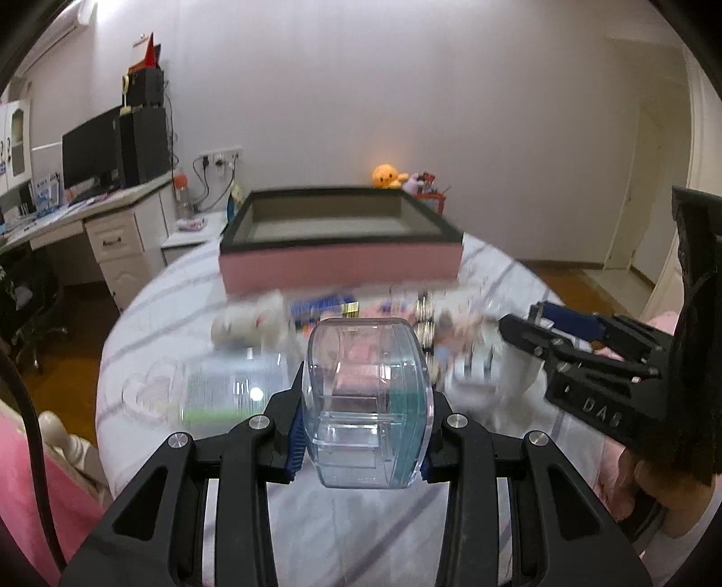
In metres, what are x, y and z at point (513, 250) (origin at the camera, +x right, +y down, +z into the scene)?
(1.183, -0.353, 1.819)

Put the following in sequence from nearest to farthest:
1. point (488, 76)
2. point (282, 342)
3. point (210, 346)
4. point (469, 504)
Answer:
point (469, 504) → point (282, 342) → point (210, 346) → point (488, 76)

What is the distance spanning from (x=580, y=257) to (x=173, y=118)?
331.3 centimetres

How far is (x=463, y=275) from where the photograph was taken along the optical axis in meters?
0.330

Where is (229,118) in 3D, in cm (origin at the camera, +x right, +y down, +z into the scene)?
(-61.5, -88.0, 105.4)

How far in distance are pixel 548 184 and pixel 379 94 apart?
136.5 centimetres

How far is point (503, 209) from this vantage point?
1.608 meters

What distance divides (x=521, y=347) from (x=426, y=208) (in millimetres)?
294

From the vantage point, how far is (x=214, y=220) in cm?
121.4

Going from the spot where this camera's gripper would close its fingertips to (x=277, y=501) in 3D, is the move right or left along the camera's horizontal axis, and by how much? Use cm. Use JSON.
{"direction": "left", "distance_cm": 4.2}

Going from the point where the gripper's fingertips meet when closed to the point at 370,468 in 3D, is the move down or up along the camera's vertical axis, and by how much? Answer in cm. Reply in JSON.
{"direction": "down", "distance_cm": 2.3}

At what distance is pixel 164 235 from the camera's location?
1.031m

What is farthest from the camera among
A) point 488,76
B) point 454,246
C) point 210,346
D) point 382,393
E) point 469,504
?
point 488,76

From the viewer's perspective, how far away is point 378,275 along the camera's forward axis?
0.305 m

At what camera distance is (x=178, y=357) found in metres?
0.195

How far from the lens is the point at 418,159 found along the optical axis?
1352mm

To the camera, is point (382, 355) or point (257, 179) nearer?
point (382, 355)

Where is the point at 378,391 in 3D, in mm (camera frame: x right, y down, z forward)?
(7, 30, 85)

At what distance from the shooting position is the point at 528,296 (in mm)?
298

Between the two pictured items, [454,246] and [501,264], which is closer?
[454,246]

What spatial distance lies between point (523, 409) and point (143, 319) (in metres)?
0.357

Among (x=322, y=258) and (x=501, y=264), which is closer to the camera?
(x=322, y=258)

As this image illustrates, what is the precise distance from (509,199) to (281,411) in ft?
6.415

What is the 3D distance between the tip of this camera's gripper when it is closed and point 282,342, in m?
0.073

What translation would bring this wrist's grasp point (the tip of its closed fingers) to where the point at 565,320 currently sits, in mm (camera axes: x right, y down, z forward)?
(148, -19, 24)

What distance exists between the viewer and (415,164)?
53.81 inches

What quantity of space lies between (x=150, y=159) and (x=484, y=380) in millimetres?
1409
